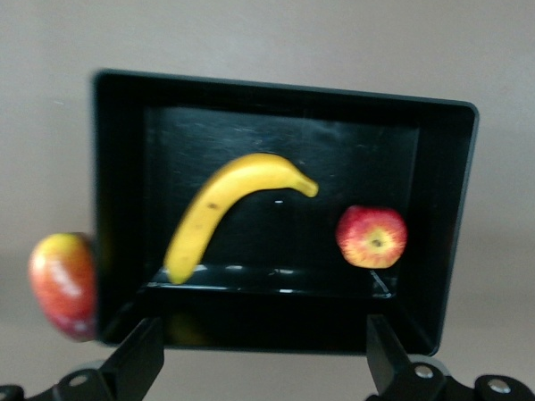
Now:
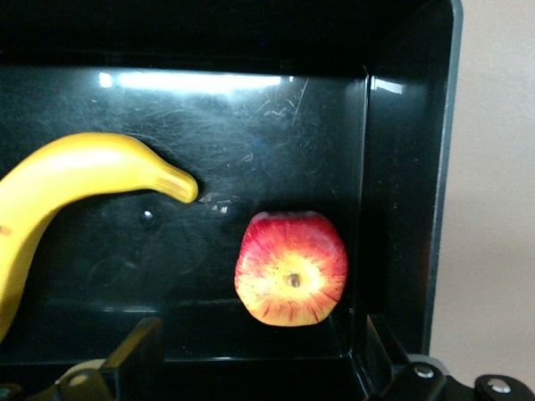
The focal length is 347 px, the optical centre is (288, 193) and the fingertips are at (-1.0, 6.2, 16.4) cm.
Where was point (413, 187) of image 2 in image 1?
[446, 197]
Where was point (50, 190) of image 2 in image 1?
[242, 186]
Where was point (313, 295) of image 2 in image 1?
[387, 251]
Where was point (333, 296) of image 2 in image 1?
[398, 253]
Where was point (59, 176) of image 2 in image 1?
[248, 178]
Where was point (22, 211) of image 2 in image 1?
[226, 196]
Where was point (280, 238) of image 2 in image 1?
[372, 220]
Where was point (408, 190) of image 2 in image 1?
[443, 198]
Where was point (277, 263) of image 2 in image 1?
[369, 233]
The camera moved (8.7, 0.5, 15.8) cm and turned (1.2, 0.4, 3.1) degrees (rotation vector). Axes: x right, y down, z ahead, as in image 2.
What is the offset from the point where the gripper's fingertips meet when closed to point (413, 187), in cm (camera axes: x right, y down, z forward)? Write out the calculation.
Same point in image 1: (446, 197)
Lens distortion: small, but the point shifts too little to triangulate reliably
Depth ≈ 17.1 cm
Right of the camera = (x − centre x) × depth ÷ focal length = (413 − 288) × 17.1 ÷ 347 = 6.2 cm
Down from the camera = (y − centre y) × depth ÷ focal length = (187 − 193) × 17.1 ÷ 347 = -0.3 cm
From the fingertips = (right, down, depth) − fingertips = (6.2, -0.3, 17.1) − (-1.0, 6.2, 16.4) = (7.2, -6.5, 0.7) cm
Would the fingertips close on that exact spot? no
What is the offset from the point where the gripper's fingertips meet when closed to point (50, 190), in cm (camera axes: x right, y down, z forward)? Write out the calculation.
Same point in image 1: (242, 186)
Lens distortion: small
Without the rotation = (242, 186) rotated by (-1.2, -0.4, -3.1) degrees = (239, 196)
Disparity in x = 239 − 50 = 189 px
Pixels from centre = 239 − 288 = -49 px
Depth = (focal length × move right − pixels from centre × move ahead) ÷ disparity = (347 × 8.7 − (-49) × 15.8) ÷ 189 = (3018.9 − (-774.2)) ÷ 189 = 3793.1 ÷ 189 = 20.1 cm
Right of the camera = (x − centre x) × depth ÷ focal length = (50 − 288) × 20.1 ÷ 347 = -13.8 cm
Down from the camera = (y − centre y) × depth ÷ focal length = (190 − 193) × 20.1 ÷ 347 = -0.2 cm
From the fingertips = (right, down, depth) − fingertips = (-13.8, -0.2, 20.1) − (-1.0, 6.2, 16.4) = (-12.8, -6.4, 3.7) cm
Would the fingertips close on that exact spot? no
